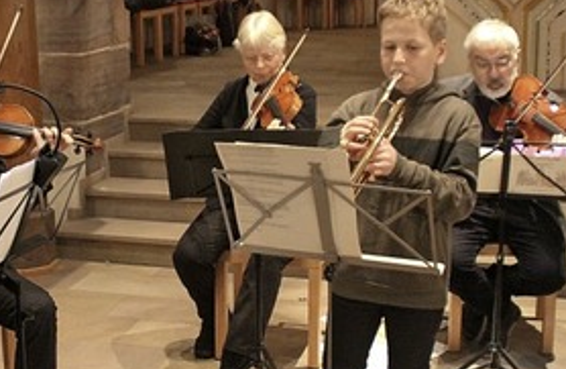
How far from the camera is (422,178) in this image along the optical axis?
8.68ft

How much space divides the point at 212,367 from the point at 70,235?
5.49 feet

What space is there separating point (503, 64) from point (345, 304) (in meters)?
1.46

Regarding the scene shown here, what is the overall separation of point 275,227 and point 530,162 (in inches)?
54.6

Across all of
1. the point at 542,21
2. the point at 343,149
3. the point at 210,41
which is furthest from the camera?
the point at 210,41

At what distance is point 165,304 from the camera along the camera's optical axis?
5.06 meters

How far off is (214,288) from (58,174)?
1347mm

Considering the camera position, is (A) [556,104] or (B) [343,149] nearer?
(B) [343,149]

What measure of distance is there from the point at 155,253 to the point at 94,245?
341 millimetres

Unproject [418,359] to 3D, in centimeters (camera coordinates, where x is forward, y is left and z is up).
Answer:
(293, -36, -46)

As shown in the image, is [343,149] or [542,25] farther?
[542,25]

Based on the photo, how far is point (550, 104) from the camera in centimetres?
408

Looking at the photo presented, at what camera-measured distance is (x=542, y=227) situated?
4.18 m

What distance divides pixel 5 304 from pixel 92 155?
2.57 m

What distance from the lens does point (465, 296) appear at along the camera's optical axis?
4.21 meters

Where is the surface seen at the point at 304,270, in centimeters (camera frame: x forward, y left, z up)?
(462, -9, -36)

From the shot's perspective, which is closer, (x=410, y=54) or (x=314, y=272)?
(x=410, y=54)

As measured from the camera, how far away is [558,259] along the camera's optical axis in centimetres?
413

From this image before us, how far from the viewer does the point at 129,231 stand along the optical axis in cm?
570

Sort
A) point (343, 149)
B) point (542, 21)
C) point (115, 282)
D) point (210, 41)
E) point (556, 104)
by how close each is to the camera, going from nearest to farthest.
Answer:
point (343, 149)
point (556, 104)
point (115, 282)
point (542, 21)
point (210, 41)

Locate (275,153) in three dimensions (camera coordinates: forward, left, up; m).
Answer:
(2.55, 0.02, 0.07)

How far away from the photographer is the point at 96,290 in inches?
207

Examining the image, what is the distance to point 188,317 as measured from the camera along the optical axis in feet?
16.1
